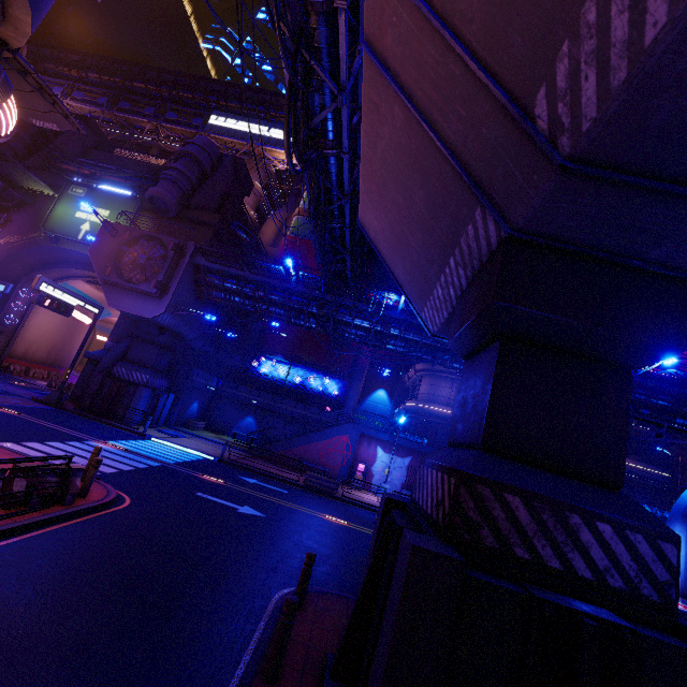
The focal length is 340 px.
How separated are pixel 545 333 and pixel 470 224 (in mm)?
2386

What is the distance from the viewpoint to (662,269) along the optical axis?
17.2ft

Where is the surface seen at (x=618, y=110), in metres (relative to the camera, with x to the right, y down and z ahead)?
(2.73, -2.32, 3.41)

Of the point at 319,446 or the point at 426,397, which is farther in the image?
the point at 426,397

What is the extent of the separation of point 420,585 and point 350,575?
24.9ft

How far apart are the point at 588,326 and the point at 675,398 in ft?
84.1

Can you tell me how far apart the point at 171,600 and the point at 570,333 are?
8.55 metres

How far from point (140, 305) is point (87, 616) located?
2173 cm

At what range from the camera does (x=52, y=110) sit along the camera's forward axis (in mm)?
14219

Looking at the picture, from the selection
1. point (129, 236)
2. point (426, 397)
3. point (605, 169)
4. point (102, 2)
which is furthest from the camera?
point (102, 2)

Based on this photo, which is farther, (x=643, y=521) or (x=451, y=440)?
(x=451, y=440)

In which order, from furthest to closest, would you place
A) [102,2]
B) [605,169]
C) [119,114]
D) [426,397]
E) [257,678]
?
[102,2] > [119,114] > [426,397] > [257,678] > [605,169]

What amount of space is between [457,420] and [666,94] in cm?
538

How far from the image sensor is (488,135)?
4.96 meters

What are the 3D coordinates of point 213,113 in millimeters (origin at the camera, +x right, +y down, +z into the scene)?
(-19756, -34877, 52031)

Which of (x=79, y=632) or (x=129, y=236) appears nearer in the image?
(x=79, y=632)

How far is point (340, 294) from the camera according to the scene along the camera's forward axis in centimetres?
2384

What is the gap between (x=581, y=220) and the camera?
4.86 meters

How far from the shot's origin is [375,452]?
90.9 feet

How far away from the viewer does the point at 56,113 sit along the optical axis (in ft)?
47.0

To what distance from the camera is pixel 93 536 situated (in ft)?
26.2

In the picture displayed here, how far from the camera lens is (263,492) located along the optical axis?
676 inches

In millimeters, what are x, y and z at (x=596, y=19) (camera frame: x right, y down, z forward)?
(2327, -2979, 3162)
